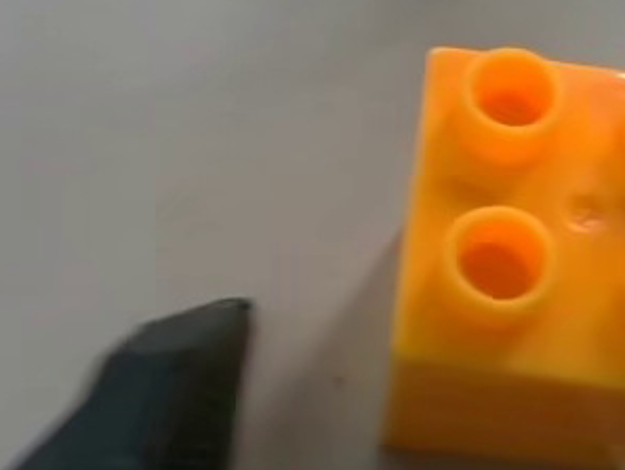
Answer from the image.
Question: depth of the orange-yellow cube at column 571, row 266
A) 7.3 cm B) 4.6 cm C) 1.9 cm D) 2.9 cm
Answer: A

Question: depth of the spot at column 266, row 144
A) 21.4 cm B) 6.8 cm C) 12.1 cm D) 3.8 cm
Answer: C

Question: depth of the spot at column 495, row 416
A) 8.2 cm B) 3.9 cm C) 16.9 cm D) 35.1 cm
Answer: A

Question: depth of the spot at column 605, row 76
A) 8.1 cm B) 5.4 cm
Answer: A

Question: depth of the spot at column 137, row 365
A) 7.8 cm B) 13.2 cm C) 2.7 cm D) 4.6 cm
Answer: A

Question: depth of the spot at column 268, row 41
A) 8.3 cm B) 12.9 cm
Answer: B

Question: Let me know whether the spot at column 144, row 454 is farther from the camera than 20 cm.
A) No B) Yes
Answer: A

Question: Find the distance between the spot at column 394, row 441 and the camera.
A) 40.1 cm B) 81.4 cm C) 19.8 cm D) 9.7 cm
Answer: D

